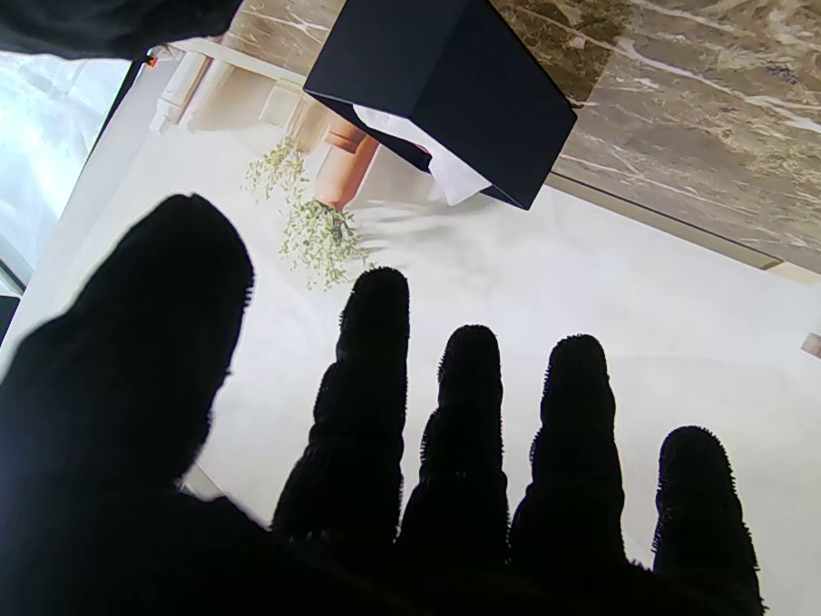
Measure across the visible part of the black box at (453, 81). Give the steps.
True size ≈ 17.2 cm
Edge pixels: (336, 20), (564, 140)
Size in pixels = √((564 − 336)² + (140 − 20)²) = 258 px
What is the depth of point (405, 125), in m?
0.29
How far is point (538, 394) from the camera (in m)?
0.59
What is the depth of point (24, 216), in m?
1.67
